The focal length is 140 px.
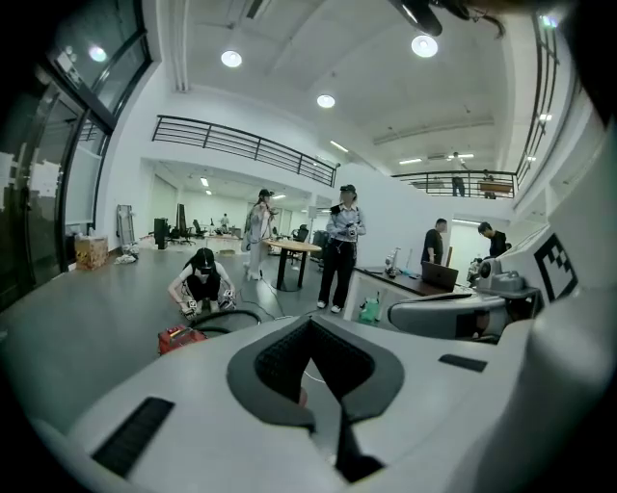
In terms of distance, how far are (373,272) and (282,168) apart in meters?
4.46

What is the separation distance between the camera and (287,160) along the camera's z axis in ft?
14.59

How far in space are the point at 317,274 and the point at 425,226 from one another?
116.11 inches

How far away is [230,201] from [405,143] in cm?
959.5

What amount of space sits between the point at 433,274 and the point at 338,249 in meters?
1.14

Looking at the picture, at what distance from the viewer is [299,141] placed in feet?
15.16

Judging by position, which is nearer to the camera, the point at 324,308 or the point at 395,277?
the point at 395,277

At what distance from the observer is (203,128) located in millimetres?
2853

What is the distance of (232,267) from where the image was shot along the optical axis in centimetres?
306.0

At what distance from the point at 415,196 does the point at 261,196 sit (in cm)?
366.3

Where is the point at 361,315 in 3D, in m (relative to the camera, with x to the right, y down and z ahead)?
(0.725, 0.942, 1.847)

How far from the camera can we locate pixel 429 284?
40.71 inches

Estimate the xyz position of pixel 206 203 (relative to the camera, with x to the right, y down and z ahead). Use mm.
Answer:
(-5507, -2382, 6790)

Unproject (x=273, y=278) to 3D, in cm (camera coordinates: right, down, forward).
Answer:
(-69.8, 62.1, 280.4)

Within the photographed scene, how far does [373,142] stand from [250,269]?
26.304ft

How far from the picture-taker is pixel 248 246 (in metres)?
2.53

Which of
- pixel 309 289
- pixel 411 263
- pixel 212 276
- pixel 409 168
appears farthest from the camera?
pixel 409 168

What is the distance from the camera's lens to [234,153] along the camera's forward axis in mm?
3502

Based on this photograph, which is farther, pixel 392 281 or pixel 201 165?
pixel 201 165

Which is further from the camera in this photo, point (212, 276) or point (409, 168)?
point (409, 168)

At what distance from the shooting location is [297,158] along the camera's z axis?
450.3cm

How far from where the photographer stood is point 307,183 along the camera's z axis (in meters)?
4.94

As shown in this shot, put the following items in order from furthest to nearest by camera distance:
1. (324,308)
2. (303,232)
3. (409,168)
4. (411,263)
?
(409,168), (303,232), (411,263), (324,308)
